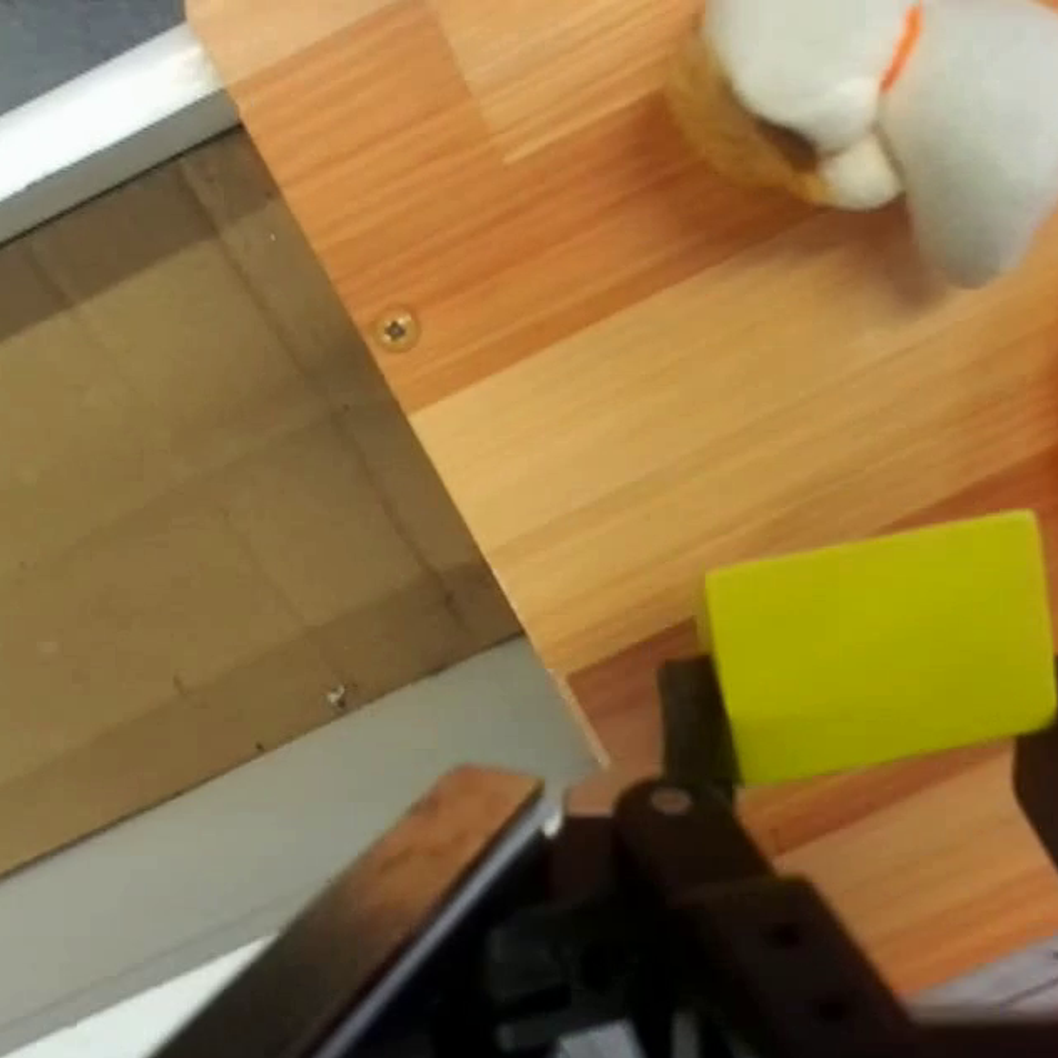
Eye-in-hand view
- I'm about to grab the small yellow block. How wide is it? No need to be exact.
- roughly 3 cm
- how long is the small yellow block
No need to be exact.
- roughly 4 cm
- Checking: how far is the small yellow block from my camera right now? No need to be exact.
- roughly 15 cm
